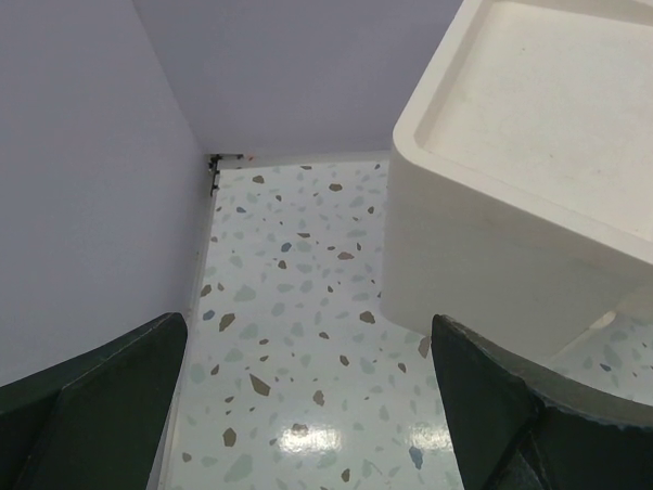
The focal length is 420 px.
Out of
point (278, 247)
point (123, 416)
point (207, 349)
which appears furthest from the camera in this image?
point (278, 247)

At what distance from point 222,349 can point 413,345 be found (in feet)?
0.736

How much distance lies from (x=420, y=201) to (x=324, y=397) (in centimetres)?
26.9

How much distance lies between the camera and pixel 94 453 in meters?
0.089

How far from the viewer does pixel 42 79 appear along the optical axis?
13.25 inches

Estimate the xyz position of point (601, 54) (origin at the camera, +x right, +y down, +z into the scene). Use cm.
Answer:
(23.1, -16.0, 35.3)

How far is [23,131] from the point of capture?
1.033ft

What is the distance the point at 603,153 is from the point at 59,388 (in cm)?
34.4

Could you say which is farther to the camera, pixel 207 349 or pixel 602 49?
pixel 207 349

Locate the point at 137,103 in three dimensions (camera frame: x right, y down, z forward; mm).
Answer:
(-215, -161, 482)

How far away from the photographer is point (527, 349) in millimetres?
403

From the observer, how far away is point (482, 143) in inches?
12.31

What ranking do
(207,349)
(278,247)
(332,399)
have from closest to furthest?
1. (332,399)
2. (207,349)
3. (278,247)

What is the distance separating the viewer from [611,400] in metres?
0.076

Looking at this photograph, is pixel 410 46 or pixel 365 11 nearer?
pixel 365 11

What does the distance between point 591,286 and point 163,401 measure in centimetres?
27.7

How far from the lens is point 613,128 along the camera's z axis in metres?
0.310

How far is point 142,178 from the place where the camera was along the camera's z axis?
49.1 cm

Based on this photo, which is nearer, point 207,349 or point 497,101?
point 497,101

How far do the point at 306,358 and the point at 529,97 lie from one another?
0.345m

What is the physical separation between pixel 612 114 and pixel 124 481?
1.236ft

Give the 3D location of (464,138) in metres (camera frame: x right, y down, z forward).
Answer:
(0.104, -0.080, 0.318)

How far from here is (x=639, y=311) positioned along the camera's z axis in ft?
1.011
